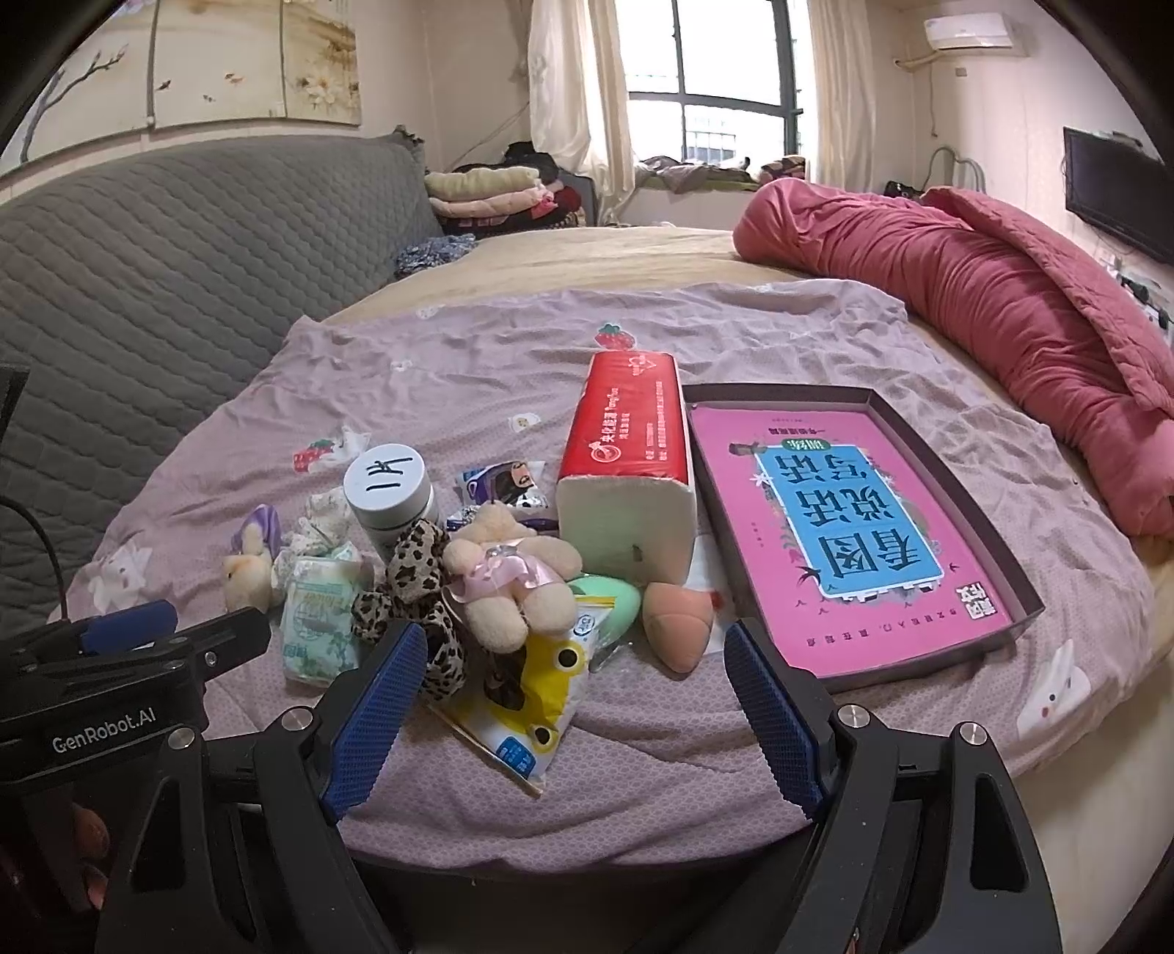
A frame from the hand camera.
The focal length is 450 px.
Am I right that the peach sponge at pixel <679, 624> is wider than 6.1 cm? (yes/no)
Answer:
No.
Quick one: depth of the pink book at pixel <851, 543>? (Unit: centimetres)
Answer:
28.5
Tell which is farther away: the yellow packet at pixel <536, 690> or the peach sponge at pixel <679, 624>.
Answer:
peach sponge
